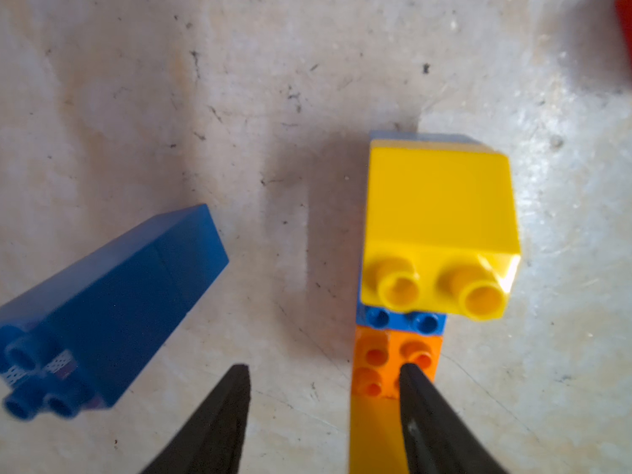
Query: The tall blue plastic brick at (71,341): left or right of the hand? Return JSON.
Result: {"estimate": "left"}
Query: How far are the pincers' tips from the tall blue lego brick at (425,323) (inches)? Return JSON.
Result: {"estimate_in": 1.5}
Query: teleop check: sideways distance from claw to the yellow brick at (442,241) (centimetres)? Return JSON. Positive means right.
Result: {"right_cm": 2.5}
